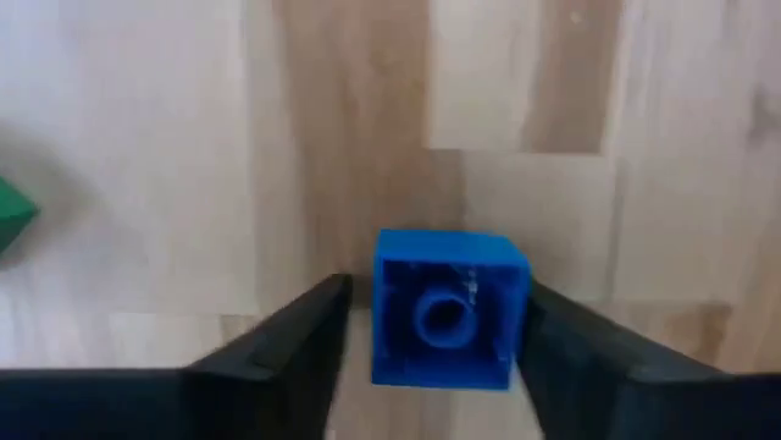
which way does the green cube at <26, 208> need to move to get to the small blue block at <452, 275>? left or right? right
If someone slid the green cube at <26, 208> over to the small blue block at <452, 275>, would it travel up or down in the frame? down
